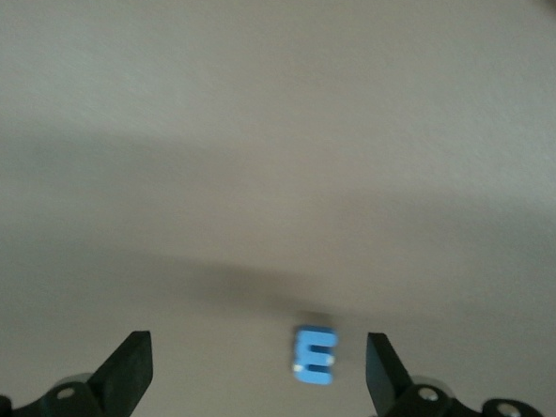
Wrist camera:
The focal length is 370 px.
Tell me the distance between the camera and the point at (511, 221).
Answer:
21.5 centimetres.
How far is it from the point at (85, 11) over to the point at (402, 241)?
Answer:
23.3 centimetres.
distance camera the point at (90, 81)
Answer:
22.1 centimetres.
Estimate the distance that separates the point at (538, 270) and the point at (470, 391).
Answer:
9.0 centimetres.
